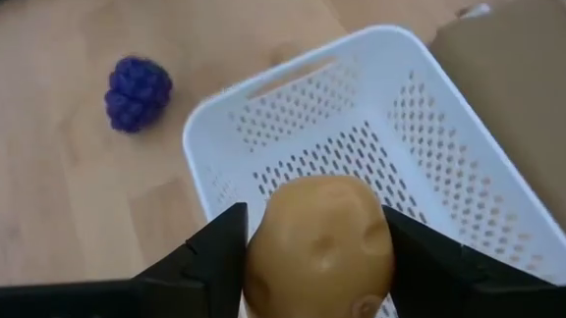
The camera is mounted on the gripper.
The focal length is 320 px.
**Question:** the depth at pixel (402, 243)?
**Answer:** 8.7cm, roughly.

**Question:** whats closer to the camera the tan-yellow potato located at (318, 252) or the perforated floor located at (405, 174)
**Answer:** Going with the tan-yellow potato.

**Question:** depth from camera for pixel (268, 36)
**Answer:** Pixel (268, 36) sits about 29.8cm away.

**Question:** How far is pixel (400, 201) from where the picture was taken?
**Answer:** About 23.2cm.

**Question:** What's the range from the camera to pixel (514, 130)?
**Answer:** The depth is 22.3cm.

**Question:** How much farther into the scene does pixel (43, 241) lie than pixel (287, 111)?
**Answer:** By about 3.8cm.

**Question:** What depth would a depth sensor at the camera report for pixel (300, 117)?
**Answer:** Close to 23.5cm.

